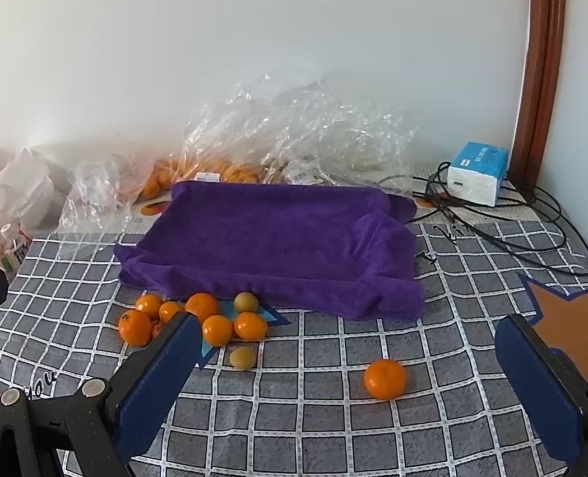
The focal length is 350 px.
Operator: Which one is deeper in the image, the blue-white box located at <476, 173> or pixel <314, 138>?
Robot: pixel <314, 138>
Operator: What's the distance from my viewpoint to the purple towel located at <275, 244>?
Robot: 0.478 m
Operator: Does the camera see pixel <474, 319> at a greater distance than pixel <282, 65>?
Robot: no
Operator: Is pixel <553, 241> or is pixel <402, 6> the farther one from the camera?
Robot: pixel <402, 6>
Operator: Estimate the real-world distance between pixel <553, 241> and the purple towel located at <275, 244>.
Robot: 0.425 m
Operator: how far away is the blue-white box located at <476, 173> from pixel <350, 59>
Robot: 0.304 m
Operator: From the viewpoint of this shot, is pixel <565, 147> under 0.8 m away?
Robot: yes
